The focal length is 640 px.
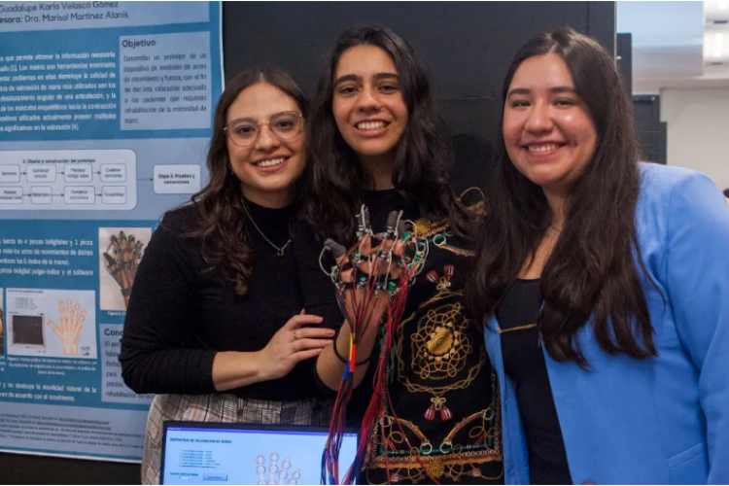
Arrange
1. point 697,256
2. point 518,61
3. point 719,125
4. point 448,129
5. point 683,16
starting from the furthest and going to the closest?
point 719,125, point 683,16, point 448,129, point 518,61, point 697,256

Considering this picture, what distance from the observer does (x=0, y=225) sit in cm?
210

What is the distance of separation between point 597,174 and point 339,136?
0.61 metres

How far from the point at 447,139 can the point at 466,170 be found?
13cm

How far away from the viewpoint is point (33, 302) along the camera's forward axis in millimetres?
2078

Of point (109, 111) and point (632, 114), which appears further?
point (109, 111)

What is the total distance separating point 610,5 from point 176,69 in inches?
48.8

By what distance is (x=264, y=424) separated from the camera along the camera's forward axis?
1461 millimetres

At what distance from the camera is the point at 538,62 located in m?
1.26

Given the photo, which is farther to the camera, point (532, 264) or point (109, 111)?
point (109, 111)

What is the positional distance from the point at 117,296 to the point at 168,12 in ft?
2.90

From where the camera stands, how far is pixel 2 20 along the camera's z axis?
80.4 inches

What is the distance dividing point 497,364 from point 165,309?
787mm

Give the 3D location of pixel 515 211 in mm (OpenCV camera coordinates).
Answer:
(331, -69, 1396)

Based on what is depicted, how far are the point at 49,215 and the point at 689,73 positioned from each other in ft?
31.9

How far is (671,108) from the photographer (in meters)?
10.6

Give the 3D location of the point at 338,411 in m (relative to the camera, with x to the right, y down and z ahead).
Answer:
(-0.05, 0.33, 1.23)

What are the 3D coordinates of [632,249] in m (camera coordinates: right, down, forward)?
(0.49, 0.01, 1.18)

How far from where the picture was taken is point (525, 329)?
4.29ft

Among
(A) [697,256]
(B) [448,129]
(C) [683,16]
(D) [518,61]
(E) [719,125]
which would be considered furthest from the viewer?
(E) [719,125]

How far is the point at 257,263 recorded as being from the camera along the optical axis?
157 cm

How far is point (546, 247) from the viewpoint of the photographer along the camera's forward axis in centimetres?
135

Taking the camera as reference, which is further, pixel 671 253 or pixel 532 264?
pixel 532 264
